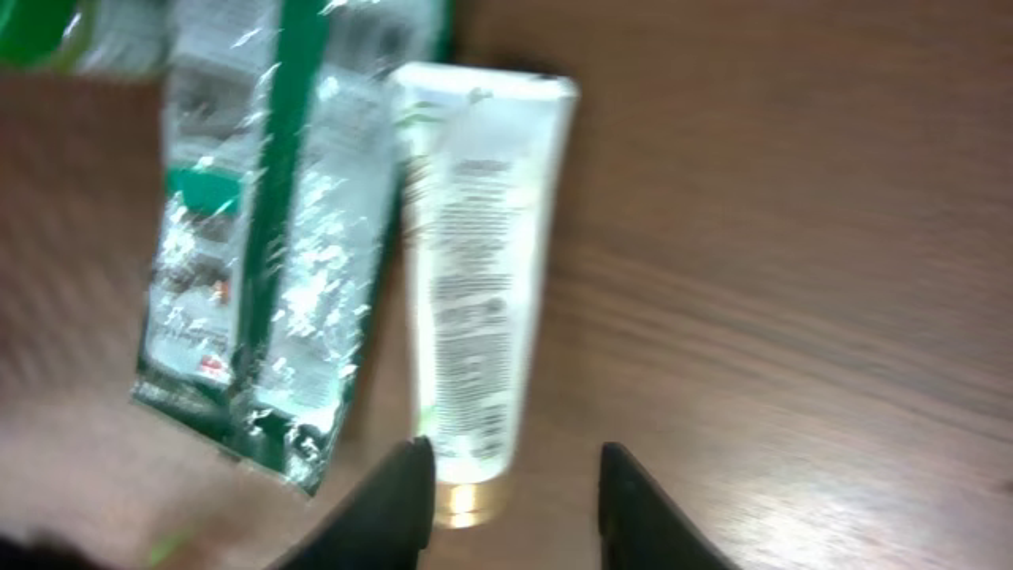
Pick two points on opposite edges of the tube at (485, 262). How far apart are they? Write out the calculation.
Actual size ≈ 22.0 cm
Edge pixels: (485, 70), (485, 520)
Size in the image = 520 - 70 = 450 px
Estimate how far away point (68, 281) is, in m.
0.336
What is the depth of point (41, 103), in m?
0.306
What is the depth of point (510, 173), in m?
0.226
